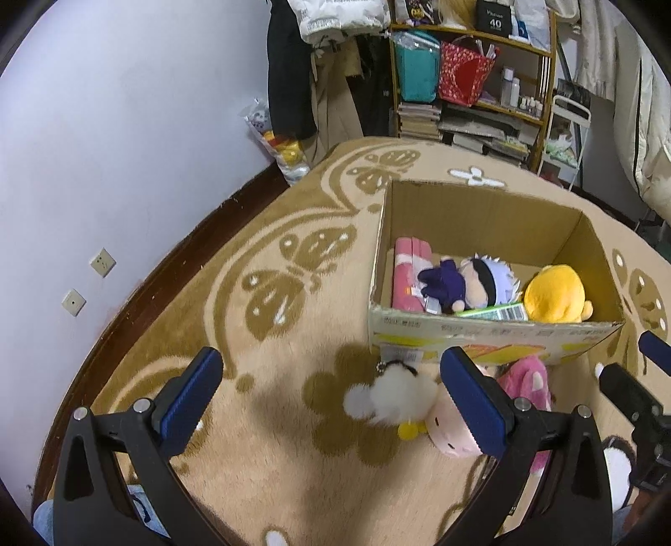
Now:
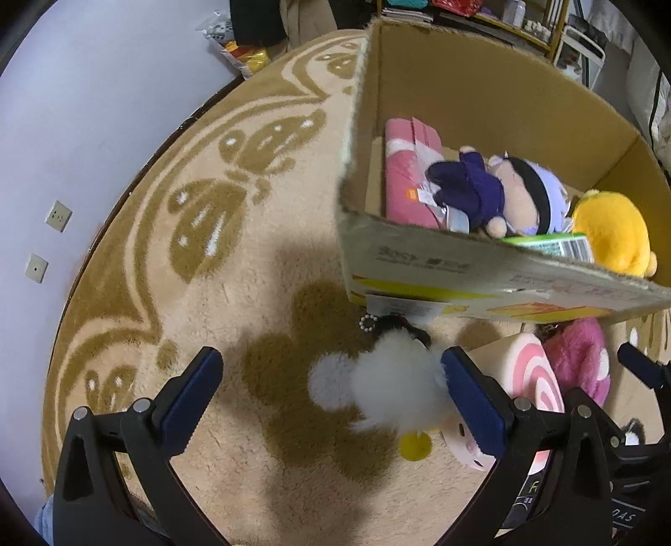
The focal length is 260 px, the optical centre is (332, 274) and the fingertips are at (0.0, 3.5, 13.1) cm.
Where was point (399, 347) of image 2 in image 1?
[398, 372]
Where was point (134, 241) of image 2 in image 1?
[213, 305]
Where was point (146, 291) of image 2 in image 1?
[224, 342]
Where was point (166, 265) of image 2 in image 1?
[243, 326]
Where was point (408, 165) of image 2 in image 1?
[407, 272]
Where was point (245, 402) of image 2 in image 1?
[303, 412]
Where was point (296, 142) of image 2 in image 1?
[336, 251]
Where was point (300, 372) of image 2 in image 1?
[338, 395]
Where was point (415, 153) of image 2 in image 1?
[412, 264]
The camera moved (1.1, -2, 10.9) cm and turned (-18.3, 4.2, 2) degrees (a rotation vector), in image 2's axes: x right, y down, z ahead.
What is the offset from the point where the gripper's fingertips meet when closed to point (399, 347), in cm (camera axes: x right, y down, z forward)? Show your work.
Match in image 1: (398, 372)
Lens distortion: too large to triangulate
Estimated depth ≈ 10.9 cm
Right of the camera ≈ 3.0 cm
Down from the camera ≈ 3.3 cm
From the fingertips = (right, down, depth) − fingertips = (3.0, 3.3, 10.9) − (0.0, 3.5, 13.1) = (3.0, -0.2, -2.2) cm
Between the fingers? maybe
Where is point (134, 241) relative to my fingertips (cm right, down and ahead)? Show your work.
Match in image 1: (213, 305)
Lens distortion: too large to triangulate
Estimated depth ≈ 20.1 cm
Right of the camera ≈ -19.7 cm
Down from the camera ≈ -3.3 cm
From the fingertips = (right, down, depth) − fingertips = (-19.7, -3.3, 20.1) − (0.0, 3.5, 13.1) = (-19.7, -6.8, 7.0) cm
Between the fingers? no
